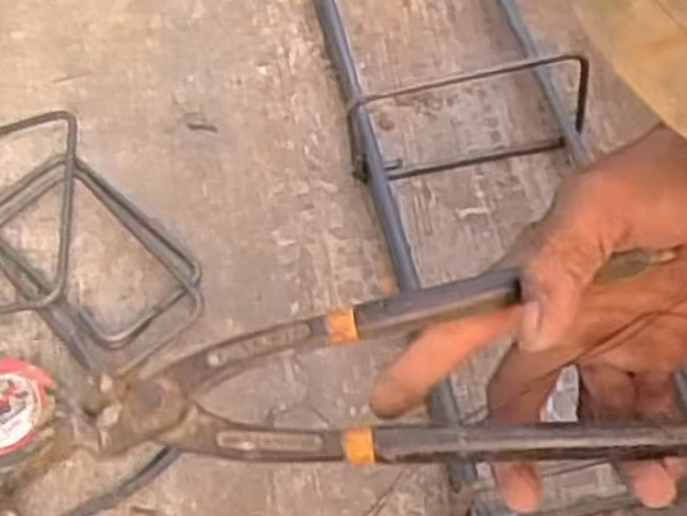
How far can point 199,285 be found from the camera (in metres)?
0.611

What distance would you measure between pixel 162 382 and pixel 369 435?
7.5 cm

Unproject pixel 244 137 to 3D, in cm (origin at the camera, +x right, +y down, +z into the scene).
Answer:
(-6.8, -8.3, 68.1)

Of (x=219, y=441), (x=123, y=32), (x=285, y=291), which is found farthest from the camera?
(x=123, y=32)

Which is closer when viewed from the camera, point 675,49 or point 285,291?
point 675,49

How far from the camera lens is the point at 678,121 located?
258mm

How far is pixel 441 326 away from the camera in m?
0.359

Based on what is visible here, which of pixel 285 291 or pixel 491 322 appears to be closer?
pixel 491 322

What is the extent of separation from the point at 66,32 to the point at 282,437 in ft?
1.633

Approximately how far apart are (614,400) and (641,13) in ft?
0.541

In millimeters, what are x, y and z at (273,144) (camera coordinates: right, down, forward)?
(-48, -77, 677)

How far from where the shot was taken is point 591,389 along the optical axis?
365 mm

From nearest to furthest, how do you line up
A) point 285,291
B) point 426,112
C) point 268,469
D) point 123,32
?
point 268,469, point 285,291, point 426,112, point 123,32

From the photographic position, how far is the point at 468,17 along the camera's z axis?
28.39 inches

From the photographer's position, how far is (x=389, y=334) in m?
0.355

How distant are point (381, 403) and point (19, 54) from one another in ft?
1.630

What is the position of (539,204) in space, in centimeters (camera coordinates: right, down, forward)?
(12.5, -3.4, 63.2)

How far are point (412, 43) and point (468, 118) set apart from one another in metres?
0.082

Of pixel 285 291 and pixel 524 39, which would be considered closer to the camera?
pixel 285 291

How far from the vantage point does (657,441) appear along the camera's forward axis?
1.095ft

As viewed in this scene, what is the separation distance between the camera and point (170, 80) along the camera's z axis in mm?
718

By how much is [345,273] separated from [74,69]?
0.271 meters

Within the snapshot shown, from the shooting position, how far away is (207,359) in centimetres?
35.5
